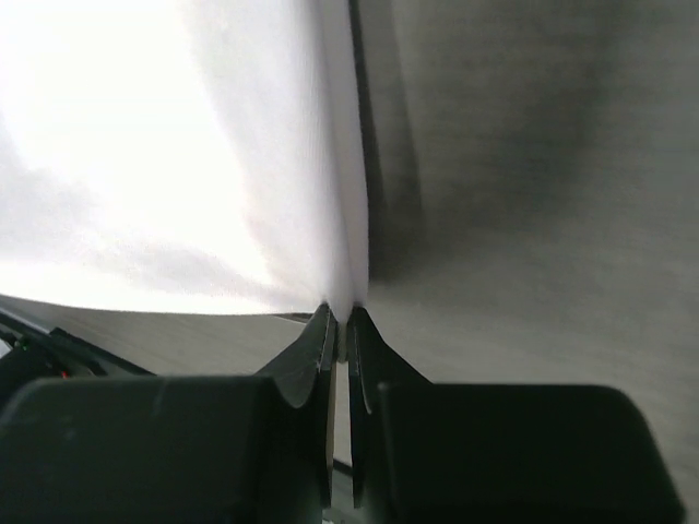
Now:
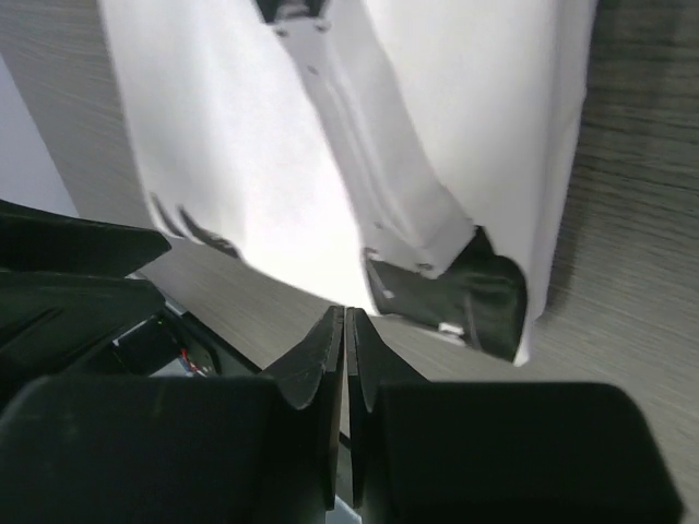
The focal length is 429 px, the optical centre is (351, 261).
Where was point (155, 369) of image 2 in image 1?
hidden
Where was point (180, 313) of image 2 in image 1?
[48, 331]
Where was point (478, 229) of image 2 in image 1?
moved
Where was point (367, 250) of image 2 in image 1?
moved
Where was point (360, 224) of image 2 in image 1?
moved
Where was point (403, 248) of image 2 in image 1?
moved
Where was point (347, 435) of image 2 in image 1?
on the gripper
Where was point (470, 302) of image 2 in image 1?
moved
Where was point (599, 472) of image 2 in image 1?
on the gripper
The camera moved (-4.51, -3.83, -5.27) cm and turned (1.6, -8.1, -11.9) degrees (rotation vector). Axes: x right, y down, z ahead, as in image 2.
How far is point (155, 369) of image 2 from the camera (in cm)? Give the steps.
Match in image 1: hidden, so can't triangulate
Depth ≈ 52.6 cm
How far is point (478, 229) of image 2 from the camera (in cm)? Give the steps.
Match in image 1: it moved, so can't triangulate
Depth ≈ 13.4 cm
